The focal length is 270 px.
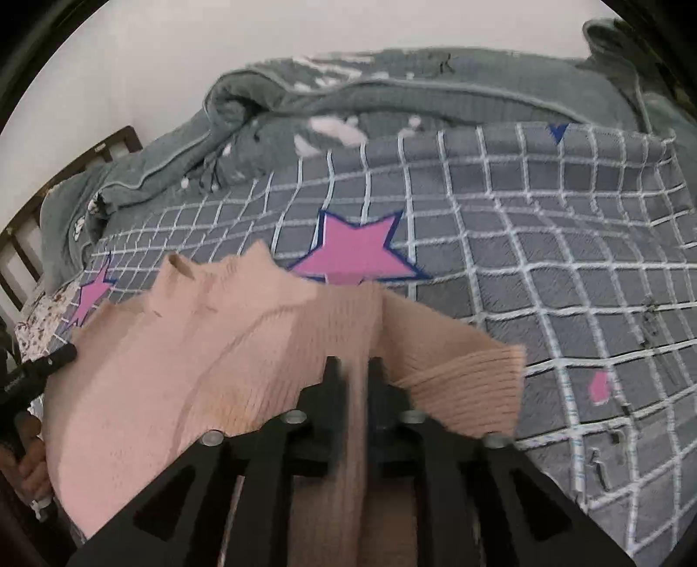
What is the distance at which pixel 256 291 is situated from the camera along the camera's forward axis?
195 millimetres

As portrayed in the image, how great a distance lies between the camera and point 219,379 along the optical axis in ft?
0.45

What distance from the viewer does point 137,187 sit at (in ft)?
1.20

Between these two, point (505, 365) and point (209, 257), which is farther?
point (209, 257)

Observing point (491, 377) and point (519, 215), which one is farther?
point (519, 215)

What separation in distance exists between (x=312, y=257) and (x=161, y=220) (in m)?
0.31

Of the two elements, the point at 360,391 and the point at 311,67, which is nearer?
the point at 360,391

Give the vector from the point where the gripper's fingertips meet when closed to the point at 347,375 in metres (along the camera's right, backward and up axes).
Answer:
(-0.003, 0.015, 0.003)

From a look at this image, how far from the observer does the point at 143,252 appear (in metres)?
0.32

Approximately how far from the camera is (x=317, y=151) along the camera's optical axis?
292 millimetres

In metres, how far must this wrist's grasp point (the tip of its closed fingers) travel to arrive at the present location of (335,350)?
0.01

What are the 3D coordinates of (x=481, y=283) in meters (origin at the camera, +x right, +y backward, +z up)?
(0.082, -0.160, 0.009)

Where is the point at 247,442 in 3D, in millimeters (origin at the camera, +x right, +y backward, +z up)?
(-34, -72, -46)

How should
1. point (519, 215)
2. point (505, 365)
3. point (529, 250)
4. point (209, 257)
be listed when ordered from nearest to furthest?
point (505, 365), point (529, 250), point (519, 215), point (209, 257)

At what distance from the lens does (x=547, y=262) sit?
155mm

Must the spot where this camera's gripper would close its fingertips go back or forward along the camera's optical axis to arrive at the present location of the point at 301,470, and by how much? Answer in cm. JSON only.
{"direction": "back", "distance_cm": 6.0}

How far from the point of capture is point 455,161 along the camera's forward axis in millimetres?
227

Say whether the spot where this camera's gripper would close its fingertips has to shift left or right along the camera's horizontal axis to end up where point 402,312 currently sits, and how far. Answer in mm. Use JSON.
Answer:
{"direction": "right", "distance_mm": 26}

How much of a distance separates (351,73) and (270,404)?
0.45 meters

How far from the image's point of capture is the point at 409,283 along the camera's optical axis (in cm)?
18.1

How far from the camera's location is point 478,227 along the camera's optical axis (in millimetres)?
196

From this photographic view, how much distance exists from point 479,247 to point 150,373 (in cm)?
26.0

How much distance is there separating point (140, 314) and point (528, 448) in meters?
0.31

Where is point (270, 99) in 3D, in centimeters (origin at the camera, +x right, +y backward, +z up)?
(-11.6, -28.7, 27.7)

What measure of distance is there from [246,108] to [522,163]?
0.38 m

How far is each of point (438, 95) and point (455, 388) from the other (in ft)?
0.98

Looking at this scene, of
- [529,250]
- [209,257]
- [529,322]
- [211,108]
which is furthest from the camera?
[211,108]
